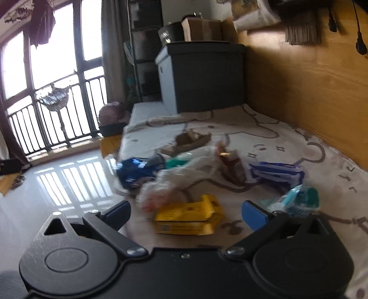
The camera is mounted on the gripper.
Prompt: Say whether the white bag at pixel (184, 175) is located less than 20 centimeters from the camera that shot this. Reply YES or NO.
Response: NO

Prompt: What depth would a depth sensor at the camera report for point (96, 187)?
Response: 131.5 centimeters

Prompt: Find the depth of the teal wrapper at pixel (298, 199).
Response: 20.4 centimeters

